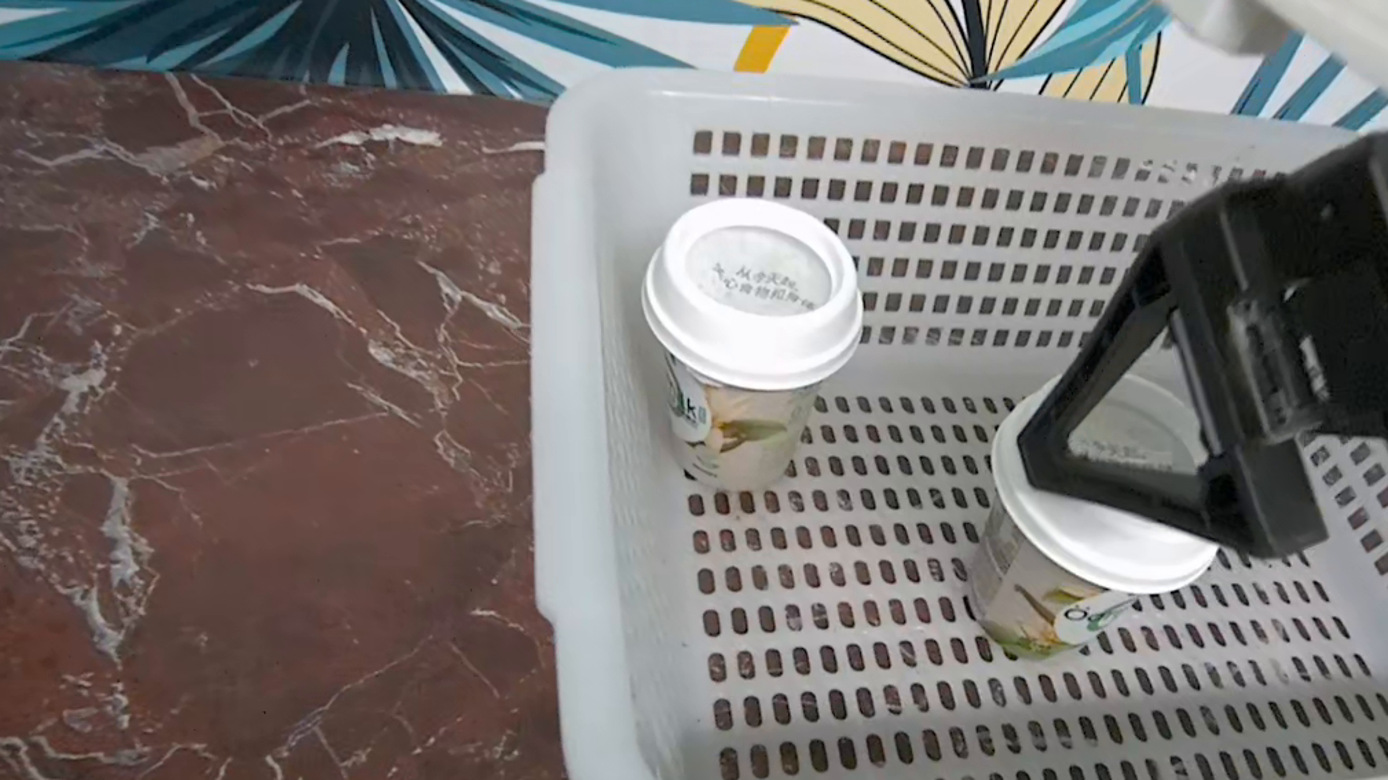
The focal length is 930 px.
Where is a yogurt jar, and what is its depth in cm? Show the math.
Position in the image: (753, 278)
Opposite edges: (664, 361), (860, 317)
Size in pixels = √((860 − 664)² + (361 − 317)²) = 201 px
True size ≈ 6.3 cm
Distance = focal length × true size ÷ size in pixels = 930 × 6.3 ÷ 201 = 29.1 cm
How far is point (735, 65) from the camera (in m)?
0.524
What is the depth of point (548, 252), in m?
0.255
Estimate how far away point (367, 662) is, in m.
0.292
